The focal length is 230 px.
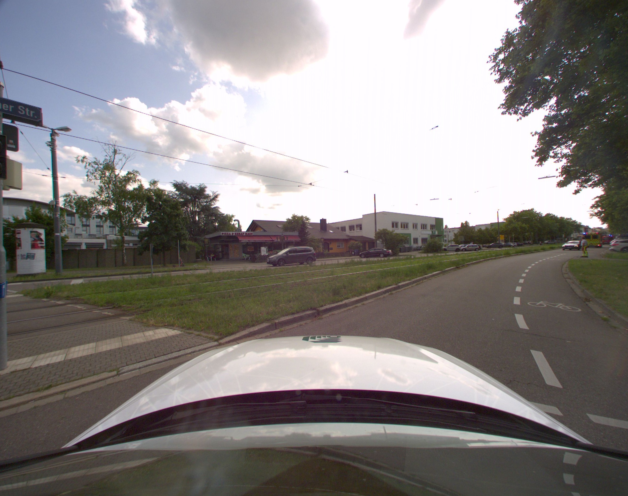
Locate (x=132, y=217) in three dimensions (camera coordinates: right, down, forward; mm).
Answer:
(-20540, -3129, 25980)

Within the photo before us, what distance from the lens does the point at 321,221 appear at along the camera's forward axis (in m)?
50.4

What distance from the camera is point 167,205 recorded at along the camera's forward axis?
2598 cm

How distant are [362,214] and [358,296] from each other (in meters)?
53.1

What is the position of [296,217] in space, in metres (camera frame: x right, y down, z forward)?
(-3.74, -4.75, 39.31)

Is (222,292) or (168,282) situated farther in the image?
(168,282)

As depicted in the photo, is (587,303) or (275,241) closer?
(587,303)

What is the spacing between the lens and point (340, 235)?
163 ft

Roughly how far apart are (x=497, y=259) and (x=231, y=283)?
20.5 m

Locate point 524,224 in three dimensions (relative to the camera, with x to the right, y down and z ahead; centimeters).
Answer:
(6763, -707, 7708)

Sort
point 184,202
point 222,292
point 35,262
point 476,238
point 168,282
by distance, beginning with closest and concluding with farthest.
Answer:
point 222,292, point 168,282, point 35,262, point 184,202, point 476,238

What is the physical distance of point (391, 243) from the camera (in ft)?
127

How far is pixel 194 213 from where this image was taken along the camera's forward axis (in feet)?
187

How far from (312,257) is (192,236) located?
149 ft

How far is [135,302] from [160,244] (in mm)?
21507

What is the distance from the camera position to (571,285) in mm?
8130

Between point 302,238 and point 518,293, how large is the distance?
32.1m

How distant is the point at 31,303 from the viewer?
299 inches

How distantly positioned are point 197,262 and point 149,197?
382 inches

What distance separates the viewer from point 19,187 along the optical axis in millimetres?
3295

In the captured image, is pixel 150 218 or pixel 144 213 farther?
pixel 144 213

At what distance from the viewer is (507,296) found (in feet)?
22.2

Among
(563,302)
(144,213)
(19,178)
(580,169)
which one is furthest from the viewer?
(144,213)
